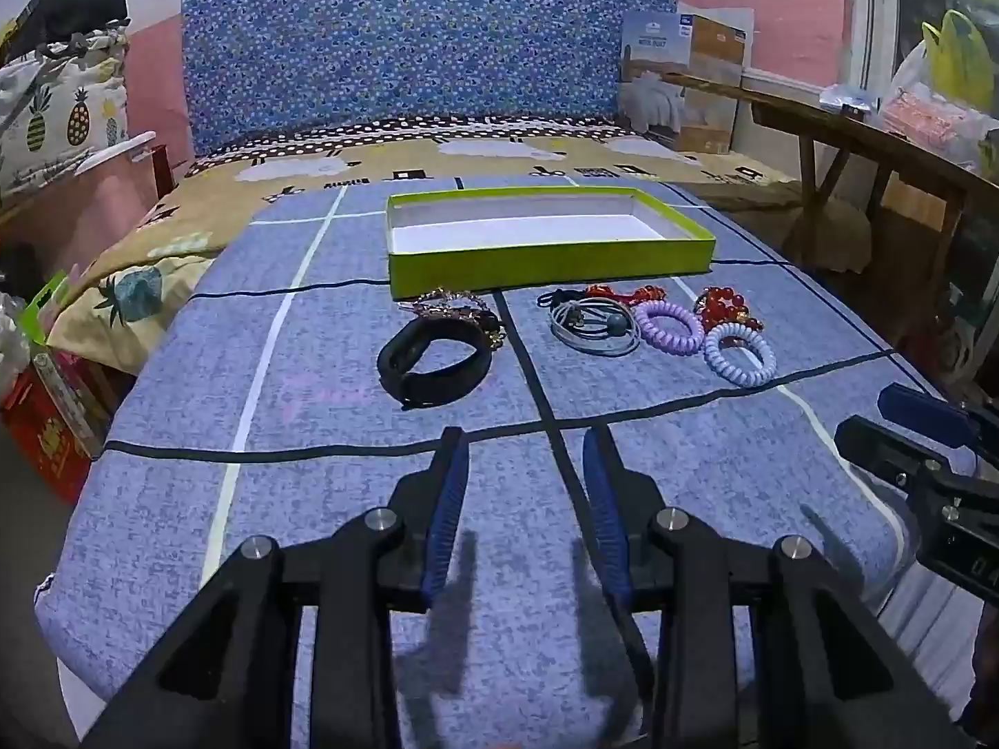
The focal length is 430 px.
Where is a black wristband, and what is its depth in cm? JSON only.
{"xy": [432, 388], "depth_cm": 20.7}
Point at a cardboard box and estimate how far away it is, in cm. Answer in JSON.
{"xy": [658, 43], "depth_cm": 120.6}
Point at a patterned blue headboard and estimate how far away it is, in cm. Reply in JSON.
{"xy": [363, 21], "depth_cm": 108.9}
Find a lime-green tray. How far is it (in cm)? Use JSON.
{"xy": [455, 222], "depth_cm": 41.6}
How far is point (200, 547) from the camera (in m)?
0.120
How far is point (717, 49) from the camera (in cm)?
112.2
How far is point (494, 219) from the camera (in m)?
0.427
